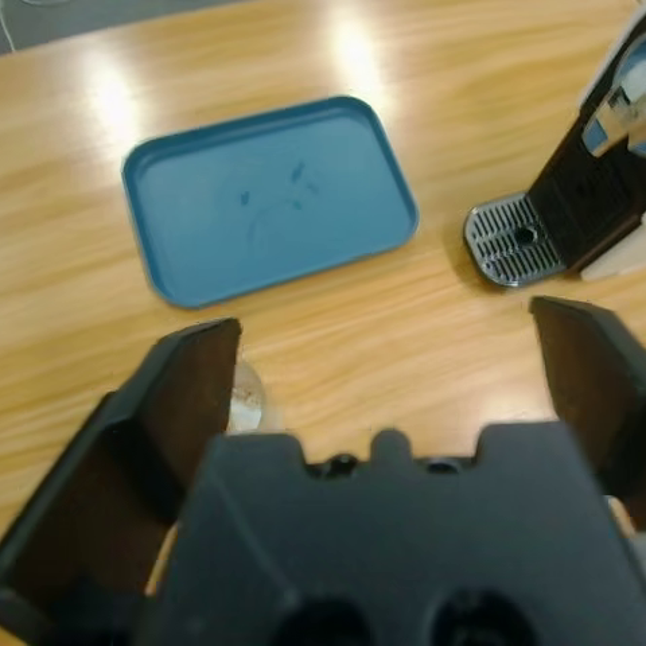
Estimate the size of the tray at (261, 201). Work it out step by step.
Real size: about 24.0 cm
Edge pixels: (138, 234), (395, 158)
Size in pixels = sqrt((395 - 138)^2 + (234 - 158)^2) = 268 px
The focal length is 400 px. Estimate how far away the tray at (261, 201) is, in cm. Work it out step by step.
Distance from the camera = focal length * real size / size in pixels = 400 * 24.0 / 268 = 35.8 cm
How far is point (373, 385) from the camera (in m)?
0.331
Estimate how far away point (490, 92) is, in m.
0.422
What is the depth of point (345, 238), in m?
0.361
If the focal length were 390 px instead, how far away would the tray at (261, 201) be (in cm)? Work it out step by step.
Distance from the camera = focal length * real size / size in pixels = 390 * 24.0 / 268 = 34.9 cm
